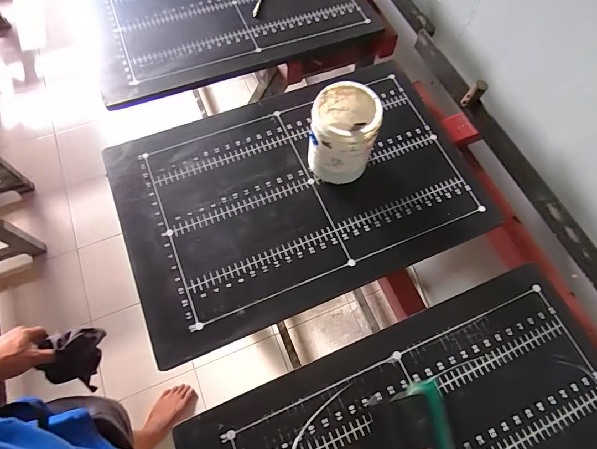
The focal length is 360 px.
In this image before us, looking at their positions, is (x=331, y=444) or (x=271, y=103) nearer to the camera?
(x=331, y=444)

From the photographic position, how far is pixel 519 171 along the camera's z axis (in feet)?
2.122

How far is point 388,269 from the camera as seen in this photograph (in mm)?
576

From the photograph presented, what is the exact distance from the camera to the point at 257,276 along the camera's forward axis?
1.855 ft

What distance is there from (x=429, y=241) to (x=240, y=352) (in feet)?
3.271

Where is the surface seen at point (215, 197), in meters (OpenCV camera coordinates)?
(-0.141, -0.046, 0.615)

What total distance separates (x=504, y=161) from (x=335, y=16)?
479 mm

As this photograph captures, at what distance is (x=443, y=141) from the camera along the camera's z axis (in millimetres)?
678

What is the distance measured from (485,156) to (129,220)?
0.714 meters

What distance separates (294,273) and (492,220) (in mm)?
352

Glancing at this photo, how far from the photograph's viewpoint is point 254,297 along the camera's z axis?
1.808ft

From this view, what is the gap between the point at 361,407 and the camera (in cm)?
49.2

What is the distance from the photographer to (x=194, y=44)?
76.8 cm

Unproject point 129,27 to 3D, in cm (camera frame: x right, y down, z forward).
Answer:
(-37.4, -43.6, 80.6)

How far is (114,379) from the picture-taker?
1387 mm

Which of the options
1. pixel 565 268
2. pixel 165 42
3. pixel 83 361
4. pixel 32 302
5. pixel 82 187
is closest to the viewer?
pixel 83 361

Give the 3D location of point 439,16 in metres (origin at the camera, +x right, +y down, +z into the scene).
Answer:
(0.342, -0.503, 0.873)

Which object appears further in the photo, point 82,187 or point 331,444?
point 82,187

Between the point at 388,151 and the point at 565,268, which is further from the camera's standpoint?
the point at 565,268

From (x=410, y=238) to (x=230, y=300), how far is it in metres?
0.308

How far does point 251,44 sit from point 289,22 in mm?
106

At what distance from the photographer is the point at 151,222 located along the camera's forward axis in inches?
23.85

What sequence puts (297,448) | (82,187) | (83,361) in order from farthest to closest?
(82,187), (83,361), (297,448)
